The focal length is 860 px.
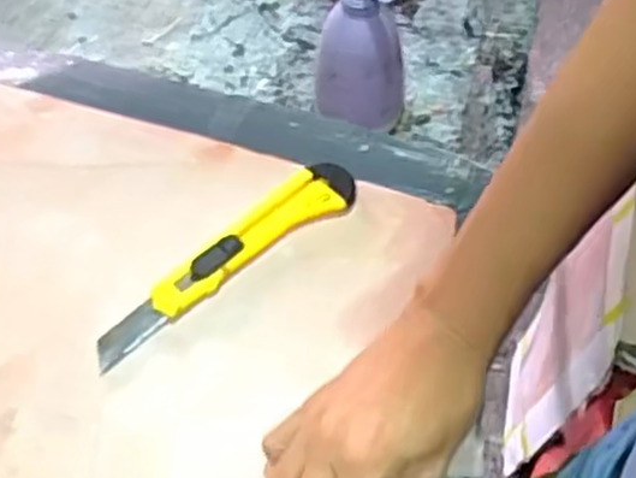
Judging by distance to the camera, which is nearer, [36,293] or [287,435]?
[287,435]

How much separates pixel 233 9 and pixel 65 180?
35.2cm

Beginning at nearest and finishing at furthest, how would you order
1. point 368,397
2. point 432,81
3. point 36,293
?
point 368,397
point 36,293
point 432,81

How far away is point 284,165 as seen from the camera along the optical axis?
0.574 metres

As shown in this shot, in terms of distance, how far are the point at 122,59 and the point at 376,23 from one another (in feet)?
0.931

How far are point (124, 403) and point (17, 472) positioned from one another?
0.197 feet

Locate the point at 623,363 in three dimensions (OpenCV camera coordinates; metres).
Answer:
(0.351, 0.140, 0.993)

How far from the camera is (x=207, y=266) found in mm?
523

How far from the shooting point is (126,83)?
606mm

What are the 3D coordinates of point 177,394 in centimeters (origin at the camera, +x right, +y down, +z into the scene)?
(-7.6, 8.3, 49.1)

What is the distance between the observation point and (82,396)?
0.490 metres

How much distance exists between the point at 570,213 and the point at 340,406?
144mm

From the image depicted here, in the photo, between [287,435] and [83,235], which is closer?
[287,435]

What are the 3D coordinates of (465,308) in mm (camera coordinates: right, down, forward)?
(74, 34, 430)

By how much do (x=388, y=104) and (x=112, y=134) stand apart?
0.855 ft

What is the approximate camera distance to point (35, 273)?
1.758 ft

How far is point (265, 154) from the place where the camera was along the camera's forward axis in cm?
58.2

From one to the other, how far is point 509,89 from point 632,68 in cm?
44.6

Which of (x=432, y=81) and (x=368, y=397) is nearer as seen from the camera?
(x=368, y=397)

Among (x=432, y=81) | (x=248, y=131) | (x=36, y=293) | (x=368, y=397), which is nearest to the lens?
(x=368, y=397)

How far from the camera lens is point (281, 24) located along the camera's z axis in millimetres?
852

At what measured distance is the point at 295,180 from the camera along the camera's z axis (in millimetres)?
552

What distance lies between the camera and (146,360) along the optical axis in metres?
0.499
